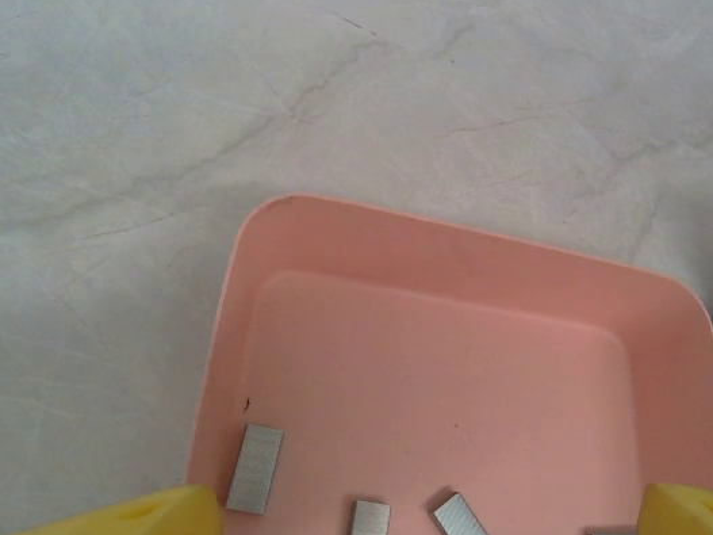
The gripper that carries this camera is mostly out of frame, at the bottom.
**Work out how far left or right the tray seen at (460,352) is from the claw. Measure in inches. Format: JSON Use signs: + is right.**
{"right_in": 0.5}

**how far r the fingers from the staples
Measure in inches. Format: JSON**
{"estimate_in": 4.0}

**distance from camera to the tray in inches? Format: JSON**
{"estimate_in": 8.5}

